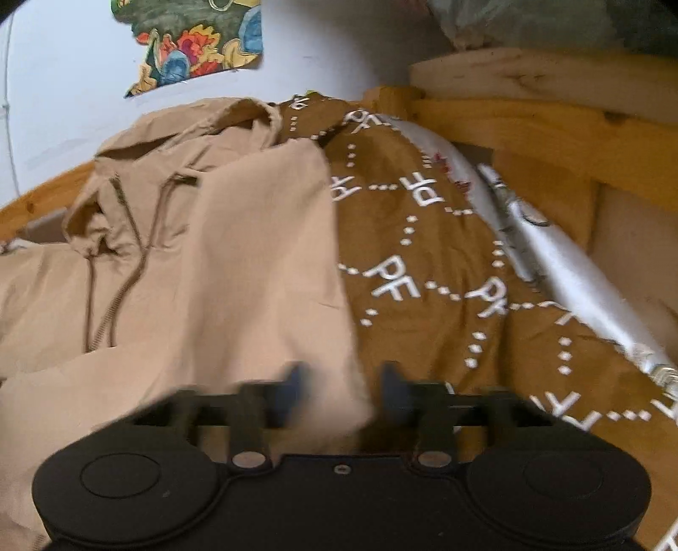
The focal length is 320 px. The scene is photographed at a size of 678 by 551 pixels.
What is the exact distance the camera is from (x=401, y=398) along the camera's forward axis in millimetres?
90

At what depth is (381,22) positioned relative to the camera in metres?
0.382

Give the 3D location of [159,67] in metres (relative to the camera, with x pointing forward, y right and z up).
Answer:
(0.335, -0.289, 0.350)

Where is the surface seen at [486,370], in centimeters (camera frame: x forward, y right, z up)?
(14.8, 7.3, -4.1)

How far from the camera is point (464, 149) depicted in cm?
30.6

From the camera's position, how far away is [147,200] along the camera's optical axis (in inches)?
10.19

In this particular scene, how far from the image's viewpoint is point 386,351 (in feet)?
0.560

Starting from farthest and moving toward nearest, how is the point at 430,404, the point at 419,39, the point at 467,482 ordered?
1. the point at 419,39
2. the point at 430,404
3. the point at 467,482

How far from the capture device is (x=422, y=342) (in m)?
0.168

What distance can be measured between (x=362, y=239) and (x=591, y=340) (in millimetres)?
161

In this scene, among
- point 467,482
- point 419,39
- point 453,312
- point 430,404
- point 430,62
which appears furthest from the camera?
point 419,39

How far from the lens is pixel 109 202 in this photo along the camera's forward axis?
27.1cm

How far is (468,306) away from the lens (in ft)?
0.572

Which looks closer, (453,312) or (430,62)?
(453,312)

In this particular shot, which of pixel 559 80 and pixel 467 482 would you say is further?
pixel 559 80

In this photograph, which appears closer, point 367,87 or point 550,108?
point 550,108

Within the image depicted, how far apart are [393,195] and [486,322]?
11.3cm

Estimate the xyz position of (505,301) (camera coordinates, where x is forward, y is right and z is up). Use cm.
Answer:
(17.1, 9.5, -0.6)

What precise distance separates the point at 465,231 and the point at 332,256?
92 mm

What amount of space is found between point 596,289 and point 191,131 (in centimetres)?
38.7

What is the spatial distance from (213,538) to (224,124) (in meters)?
0.344

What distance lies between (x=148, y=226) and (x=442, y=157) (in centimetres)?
29.3

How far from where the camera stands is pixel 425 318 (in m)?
0.177
